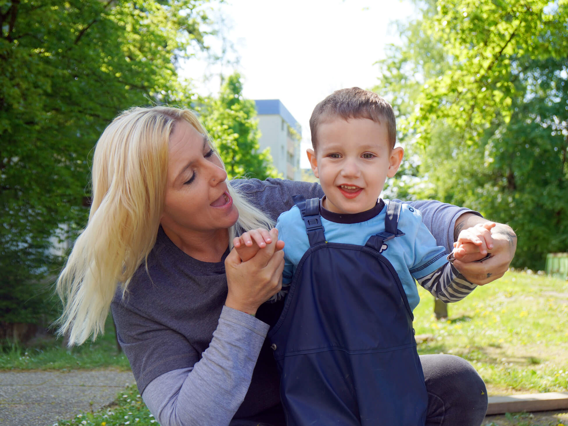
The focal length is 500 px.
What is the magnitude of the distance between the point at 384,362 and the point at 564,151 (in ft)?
64.5

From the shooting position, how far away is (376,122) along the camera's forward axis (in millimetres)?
1743

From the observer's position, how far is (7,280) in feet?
27.4

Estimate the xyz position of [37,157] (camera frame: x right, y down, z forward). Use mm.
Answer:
(-4211, -953, 8570)

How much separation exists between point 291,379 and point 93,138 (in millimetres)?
8088

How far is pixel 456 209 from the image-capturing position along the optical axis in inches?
76.6

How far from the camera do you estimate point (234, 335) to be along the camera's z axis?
1.73 meters

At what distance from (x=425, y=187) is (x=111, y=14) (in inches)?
651

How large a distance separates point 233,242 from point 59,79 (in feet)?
26.7

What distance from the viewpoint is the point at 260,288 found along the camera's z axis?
5.65 feet

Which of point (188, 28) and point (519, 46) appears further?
point (188, 28)

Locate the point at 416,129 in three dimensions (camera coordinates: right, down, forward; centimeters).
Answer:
(231, -145, 870)

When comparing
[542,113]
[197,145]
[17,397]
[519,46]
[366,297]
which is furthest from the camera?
[542,113]

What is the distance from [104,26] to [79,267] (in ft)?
28.4

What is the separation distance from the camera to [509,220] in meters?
19.5

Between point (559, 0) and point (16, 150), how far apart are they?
8592 millimetres

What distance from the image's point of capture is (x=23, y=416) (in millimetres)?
3482

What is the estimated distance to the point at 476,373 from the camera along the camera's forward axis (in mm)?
2115

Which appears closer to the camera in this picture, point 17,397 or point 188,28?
point 17,397

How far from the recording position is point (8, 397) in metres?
3.90

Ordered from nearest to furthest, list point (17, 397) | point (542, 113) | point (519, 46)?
1. point (17, 397)
2. point (519, 46)
3. point (542, 113)

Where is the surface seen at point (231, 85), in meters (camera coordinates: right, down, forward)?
(-2.34, -5.72, 22.48)

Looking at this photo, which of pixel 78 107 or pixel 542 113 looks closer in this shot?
pixel 78 107
